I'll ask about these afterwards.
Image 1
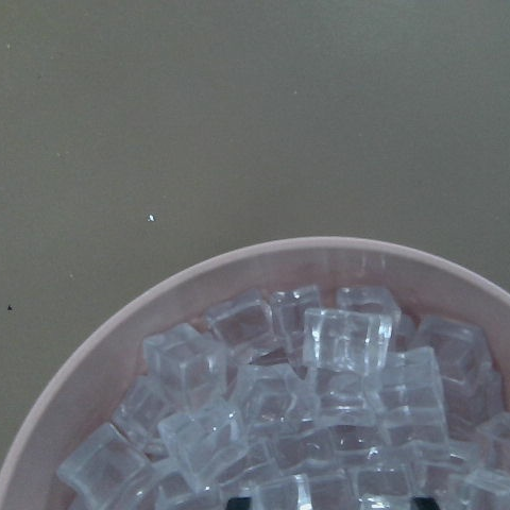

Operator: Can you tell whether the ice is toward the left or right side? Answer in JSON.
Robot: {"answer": "right"}
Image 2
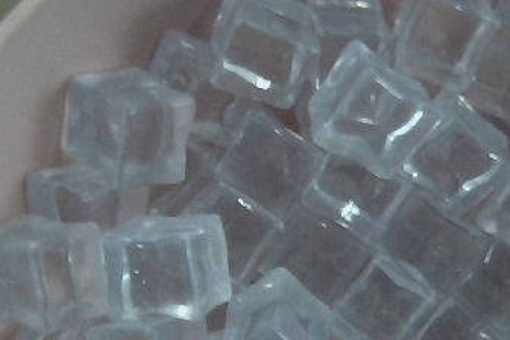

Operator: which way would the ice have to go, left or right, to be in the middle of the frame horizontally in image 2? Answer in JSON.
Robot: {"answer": "right"}
